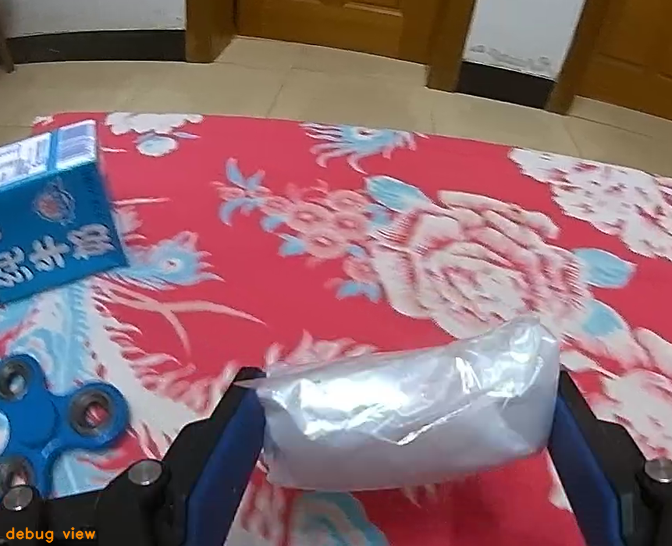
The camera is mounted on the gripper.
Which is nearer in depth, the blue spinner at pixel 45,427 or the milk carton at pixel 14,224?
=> Comparing how far the blue spinner at pixel 45,427 and the milk carton at pixel 14,224 are from the camera, the nearer is the blue spinner.
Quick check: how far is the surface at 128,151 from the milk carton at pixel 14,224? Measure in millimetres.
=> The real-world distance between the surface at 128,151 and the milk carton at pixel 14,224 is approximately 125 millimetres.
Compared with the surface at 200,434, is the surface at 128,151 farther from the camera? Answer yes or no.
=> Yes
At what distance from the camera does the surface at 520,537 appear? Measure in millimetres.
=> The estimated depth of the surface at 520,537 from the camera is 147 millimetres.
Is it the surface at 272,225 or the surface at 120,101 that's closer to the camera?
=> In this photo, of the surface at 272,225 and the surface at 120,101, the one closer to the camera is the surface at 272,225.
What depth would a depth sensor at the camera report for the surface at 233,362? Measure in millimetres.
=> The surface at 233,362 sits 195 millimetres from the camera.
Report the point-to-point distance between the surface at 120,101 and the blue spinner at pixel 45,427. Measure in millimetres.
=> The real-world distance between the surface at 120,101 and the blue spinner at pixel 45,427 is approximately 1524 millimetres.
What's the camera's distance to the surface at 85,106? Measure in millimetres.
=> The camera depth at the surface at 85,106 is 1382 millimetres.
